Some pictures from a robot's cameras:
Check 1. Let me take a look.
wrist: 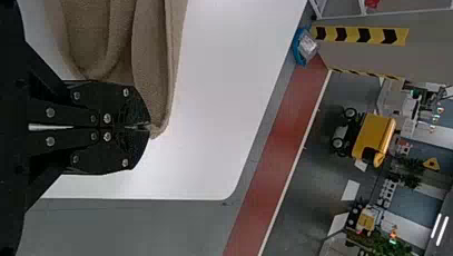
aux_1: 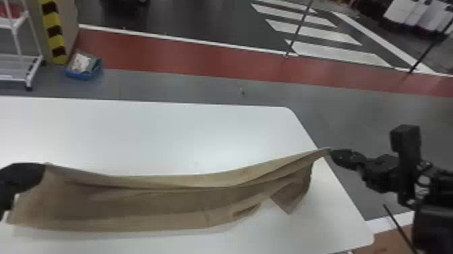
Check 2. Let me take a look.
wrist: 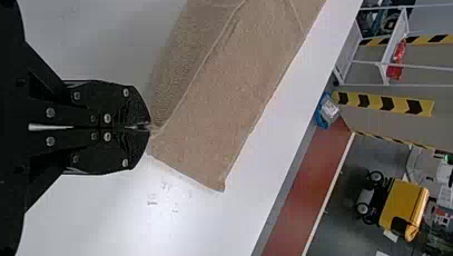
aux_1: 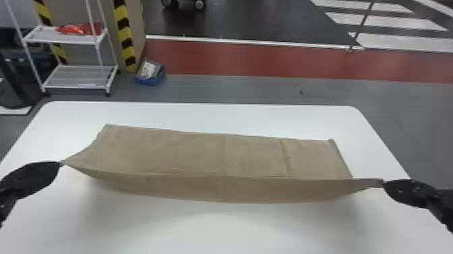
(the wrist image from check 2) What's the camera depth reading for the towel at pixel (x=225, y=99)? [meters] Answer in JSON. {"answer_m": 0.41}
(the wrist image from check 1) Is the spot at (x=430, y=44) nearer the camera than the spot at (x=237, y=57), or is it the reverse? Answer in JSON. {"answer": "spot at (x=237, y=57)"}
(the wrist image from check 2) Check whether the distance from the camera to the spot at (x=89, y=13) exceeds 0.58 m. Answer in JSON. {"answer": false}
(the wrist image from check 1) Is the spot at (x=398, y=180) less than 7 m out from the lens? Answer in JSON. {"answer": false}
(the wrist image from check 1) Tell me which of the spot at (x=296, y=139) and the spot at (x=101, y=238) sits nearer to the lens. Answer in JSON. {"answer": "spot at (x=101, y=238)"}
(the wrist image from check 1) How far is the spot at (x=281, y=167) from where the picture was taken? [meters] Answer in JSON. {"answer_m": 2.72}
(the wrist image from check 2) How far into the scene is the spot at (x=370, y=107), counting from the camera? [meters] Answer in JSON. {"answer_m": 2.11}
